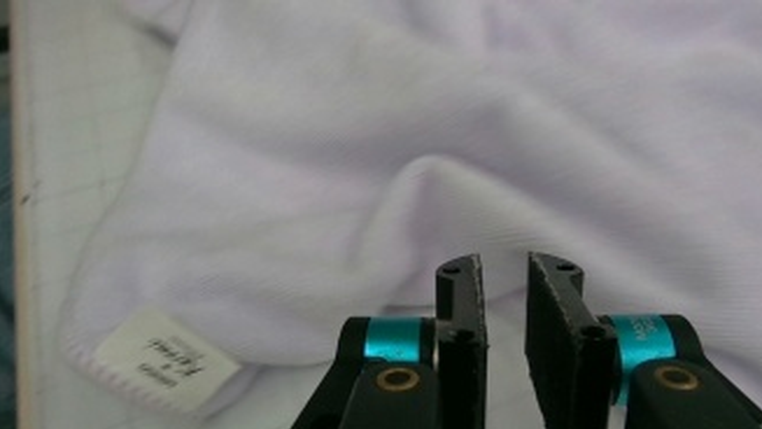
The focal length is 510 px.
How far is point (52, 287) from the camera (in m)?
0.171
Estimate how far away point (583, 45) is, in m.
0.247
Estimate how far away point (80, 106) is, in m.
0.214
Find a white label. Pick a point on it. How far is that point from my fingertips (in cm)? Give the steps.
Where the fingertips would meet: at (491, 308), depth ≈ 11.2 cm
White label: at (168, 355), depth ≈ 16.0 cm
Forward = object depth − fingertip depth = 16.0 − 11.2 = 4.8 cm
Right of the fingertips ≈ -9.9 cm
Down from the fingertips ≈ 1.8 cm
Total distance = √(forward² + right² + down²) = √(4.8² + (-9.9)² + 1.8²) = 11.1 cm
